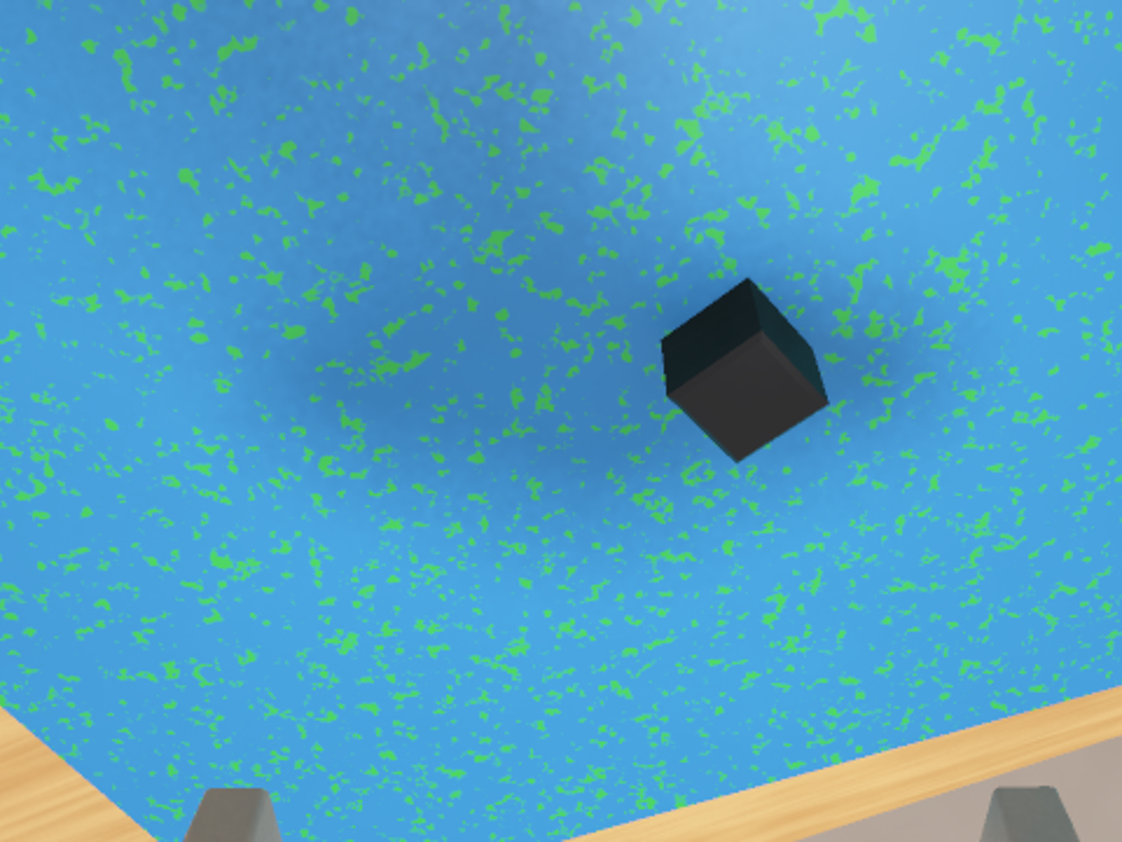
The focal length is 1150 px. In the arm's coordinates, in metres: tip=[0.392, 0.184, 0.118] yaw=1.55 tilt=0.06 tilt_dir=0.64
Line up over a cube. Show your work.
Cube: at (742, 373)
Where the gripper would land: (610, 324)
Offset right in the picture ≈ 0.023 m
Offset up in the picture ≈ 0.002 m
Picture right, in the arm's axes = (cos(yaw), sin(yaw)) = (cos(1.55), sin(1.55)) = (0.021, 1.000)
Picture up, in the arm's axes = (-sin(yaw), cos(yaw)) = (-1.000, 0.021)
Move = offset right × picture right + offset up × picture up = 0.023 × (0.021, 1.000) + 0.002 × (-1.000, 0.021) = (-0.002, 0.023) m
Target = tip + move = (0.392, 0.184) + (-0.002, 0.023) = (0.390, 0.207) m
Length of the move = √((-0.002)² + 0.023²) = 0.023 m
Lined up before moving (within 0.02 m)? 0.023 ≥ 0.02, so no
